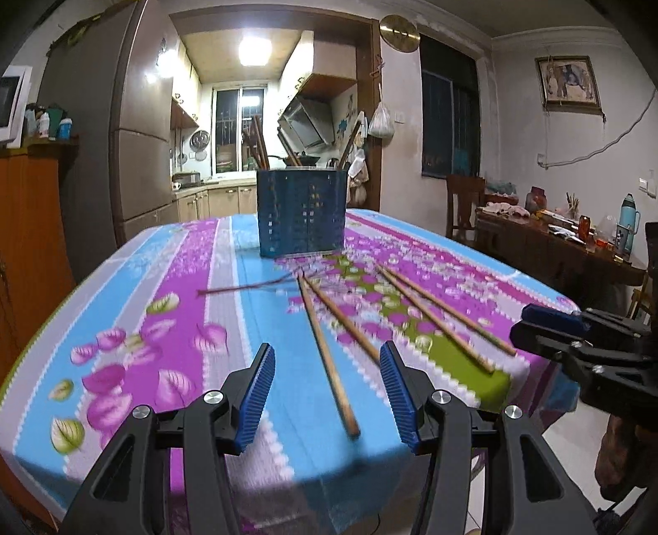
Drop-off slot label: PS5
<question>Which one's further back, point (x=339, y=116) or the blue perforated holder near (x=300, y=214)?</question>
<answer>point (x=339, y=116)</answer>
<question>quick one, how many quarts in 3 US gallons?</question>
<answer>12 quarts</answer>
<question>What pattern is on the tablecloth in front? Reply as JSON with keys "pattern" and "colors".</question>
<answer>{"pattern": "stripes with flowers and leaves", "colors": ["blue", "purple", "white", "green"]}</answer>
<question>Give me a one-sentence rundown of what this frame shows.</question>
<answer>A gripper's jaws reach toward a table with a colorful floral cloth, where brown sticks lie scattered near a blue basket holding more of them, with a kitchen and another cluttered table behind.</answer>
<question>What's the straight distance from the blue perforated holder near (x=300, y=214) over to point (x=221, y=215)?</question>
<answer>approximately 2.98 m</answer>
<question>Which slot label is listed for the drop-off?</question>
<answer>The drop-off slot is labeled PS5.</answer>
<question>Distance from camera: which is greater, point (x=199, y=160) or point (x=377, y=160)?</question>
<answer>point (x=199, y=160)</answer>
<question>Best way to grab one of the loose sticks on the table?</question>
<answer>Pinch it mid-length, jaws across the stick</answer>
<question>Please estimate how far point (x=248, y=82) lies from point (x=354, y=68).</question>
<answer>approximately 2.15 m</answer>
